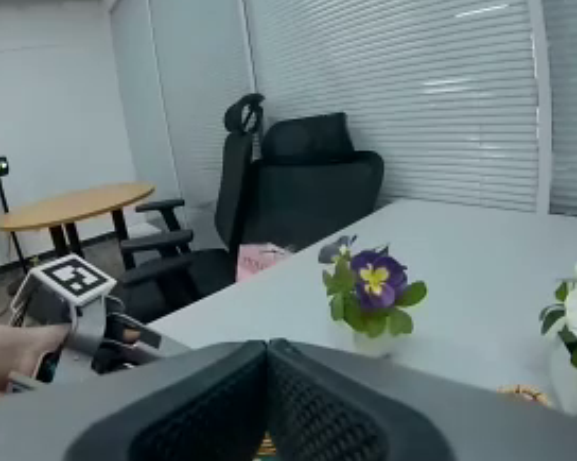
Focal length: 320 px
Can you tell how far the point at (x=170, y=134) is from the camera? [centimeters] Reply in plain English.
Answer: The point at (x=170, y=134) has a depth from the camera of 214.2 cm.
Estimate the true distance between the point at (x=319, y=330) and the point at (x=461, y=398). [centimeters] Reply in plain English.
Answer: The vector from the point at (x=319, y=330) to the point at (x=461, y=398) has a length of 40.2 cm.
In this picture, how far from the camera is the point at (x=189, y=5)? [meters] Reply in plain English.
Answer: The camera is separated from the point at (x=189, y=5) by 1.501 m.
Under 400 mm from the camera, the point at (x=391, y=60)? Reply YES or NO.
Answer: NO
